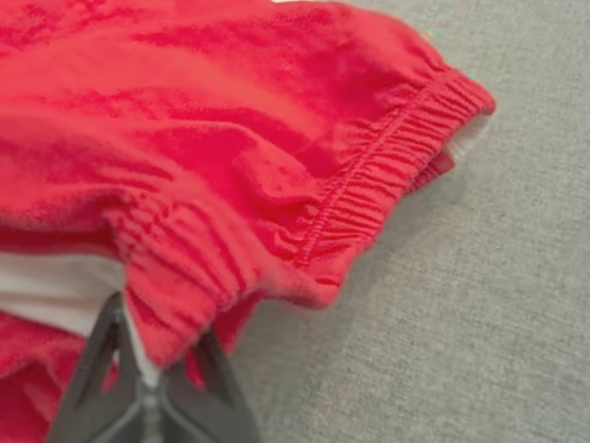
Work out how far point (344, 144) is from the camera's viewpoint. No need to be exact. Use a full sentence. Seen from the camera, point (344, 144) lies at a depth of 20 cm.
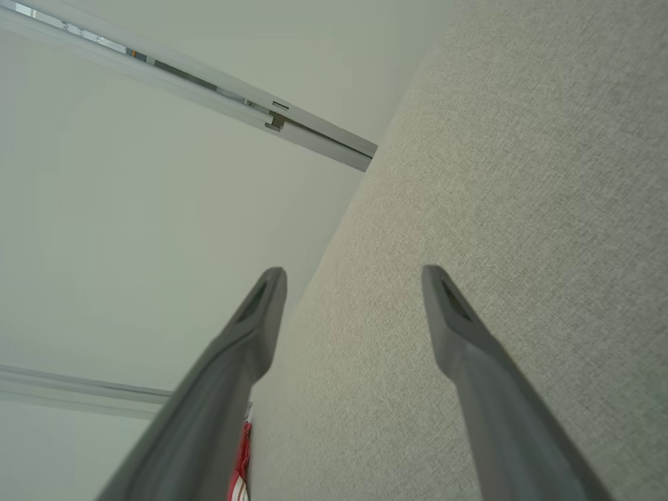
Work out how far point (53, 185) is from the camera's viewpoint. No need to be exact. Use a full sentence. Seen from the camera, point (53, 185) lies at a depth of 78 cm.
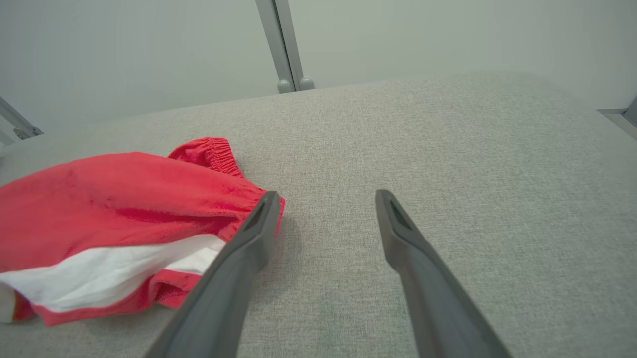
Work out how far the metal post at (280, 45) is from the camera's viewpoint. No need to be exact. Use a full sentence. Seen from the camera, the metal post at (280, 45) lies at a depth of 65 cm.
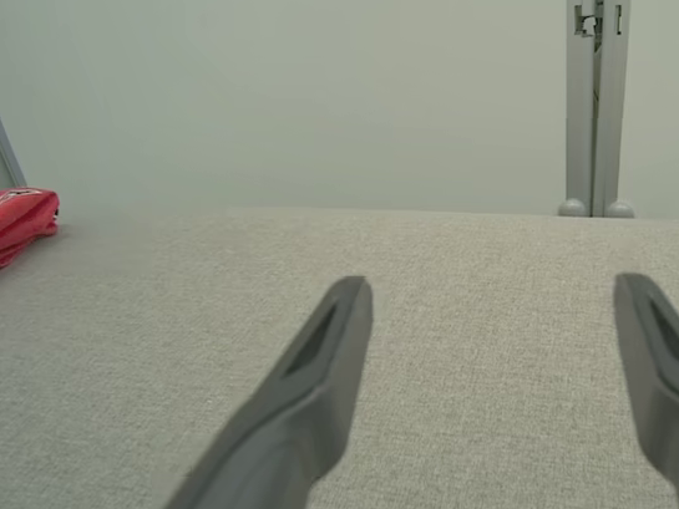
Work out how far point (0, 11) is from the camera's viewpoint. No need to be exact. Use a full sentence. Seen from the camera, point (0, 11) lies at a depth of 107 cm.
